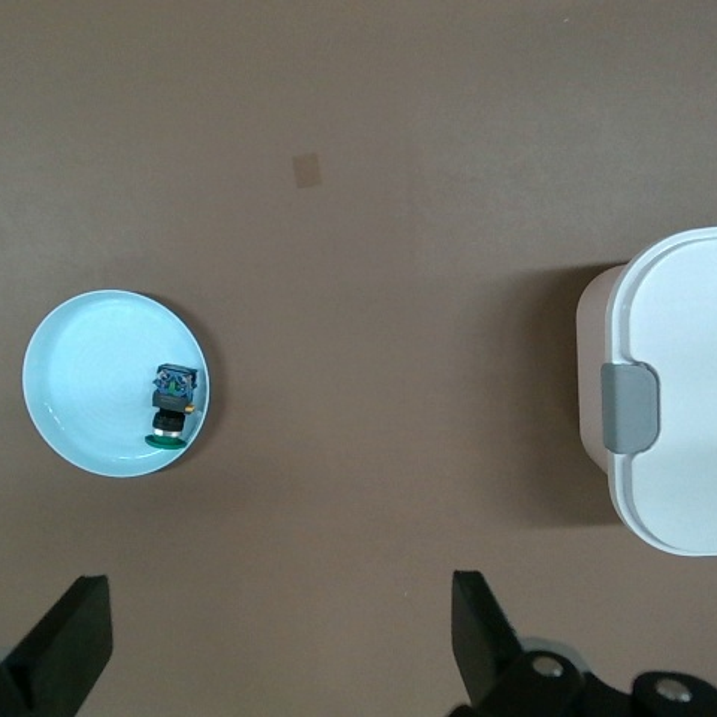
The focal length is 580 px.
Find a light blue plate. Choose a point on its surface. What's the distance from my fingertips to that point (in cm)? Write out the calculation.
Where the fingertips would meet: at (285, 583), depth ~ 16.4 cm
Light blue plate: at (96, 351), depth ~ 57.2 cm
Forward = object depth - fingertip depth = 57.2 - 16.4 = 40.8 cm
Right of the fingertips ~ -21.2 cm
Down from the fingertips ~ -7.5 cm
Distance = sqrt(forward**2 + right**2 + down**2) = sqrt(40.8**2 + (-21.2)**2 + (-7.5)**2) = 46.6 cm
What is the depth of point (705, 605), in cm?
57.8
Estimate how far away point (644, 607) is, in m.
0.581
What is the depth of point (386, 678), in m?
0.607
